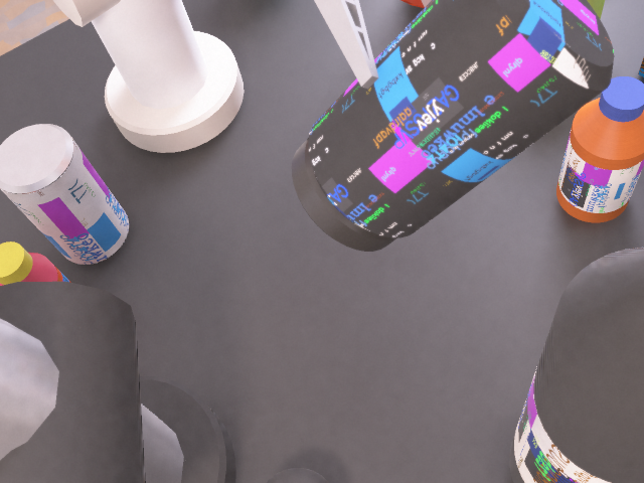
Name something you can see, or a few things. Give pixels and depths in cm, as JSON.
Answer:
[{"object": "can", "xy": [60, 193], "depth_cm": 54.9}, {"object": "jar", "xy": [447, 113], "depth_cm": 26.8}]

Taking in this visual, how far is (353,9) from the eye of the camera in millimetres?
302

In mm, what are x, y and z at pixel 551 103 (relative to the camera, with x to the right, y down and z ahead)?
(83, -50, 257)

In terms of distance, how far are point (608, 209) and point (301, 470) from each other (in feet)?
1.026

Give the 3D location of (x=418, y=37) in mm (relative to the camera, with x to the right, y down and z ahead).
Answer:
(37, -77, 273)

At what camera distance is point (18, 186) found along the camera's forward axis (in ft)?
1.752

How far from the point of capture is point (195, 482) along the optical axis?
49.4 cm

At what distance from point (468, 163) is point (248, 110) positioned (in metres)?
0.448

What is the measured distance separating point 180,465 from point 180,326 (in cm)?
13.1

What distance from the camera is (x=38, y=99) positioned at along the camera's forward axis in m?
0.749

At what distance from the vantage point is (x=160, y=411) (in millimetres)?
523

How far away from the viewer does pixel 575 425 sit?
1.033 ft

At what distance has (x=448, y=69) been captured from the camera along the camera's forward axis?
261 mm

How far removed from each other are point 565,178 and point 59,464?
0.422 meters

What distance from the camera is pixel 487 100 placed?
0.259 metres
